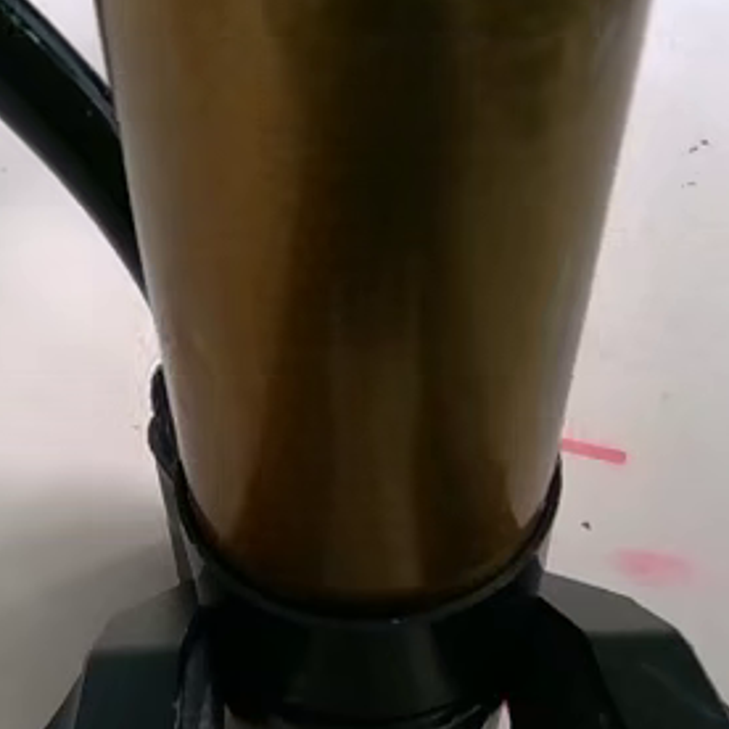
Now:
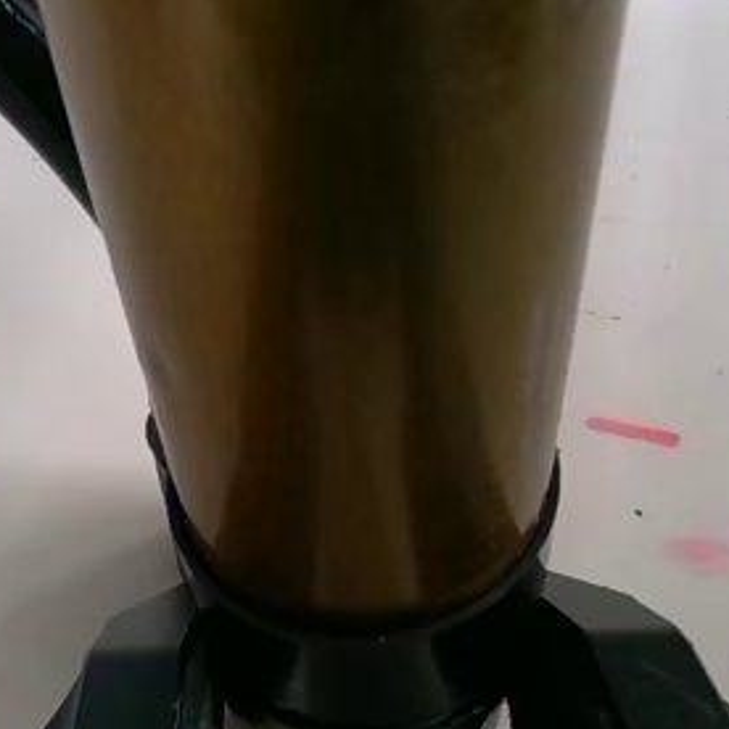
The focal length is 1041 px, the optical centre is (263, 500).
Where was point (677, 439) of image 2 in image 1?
[625, 457]
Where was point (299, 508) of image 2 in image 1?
moved
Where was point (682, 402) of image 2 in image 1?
[630, 423]
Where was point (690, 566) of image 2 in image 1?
[635, 577]
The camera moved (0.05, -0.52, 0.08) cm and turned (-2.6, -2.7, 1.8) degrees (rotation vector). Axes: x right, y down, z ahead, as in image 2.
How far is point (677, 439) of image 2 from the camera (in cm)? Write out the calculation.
Match in image 1: (625, 457)
Lens distortion: small
Corrected for the turn = (625, 457) rotated by (2.6, 2.7, -1.8) degrees = (680, 396)
Disparity in y = 396 − 439 = -43 px
Pixels from centre = 396 − 500 = -104 px
Depth = (focal length × move down − pixels from centre × move ahead) ÷ disparity = (1041 × (-0.52) − (-104) × 0.08) ÷ (-43) = (-541.32 − (-8.32)) ÷ (-43) = -533 ÷ (-43) = 12.4 cm
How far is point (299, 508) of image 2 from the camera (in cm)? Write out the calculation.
Match in image 1: it moved, so can't triangulate
Estimated depth ≈ 6.7 cm
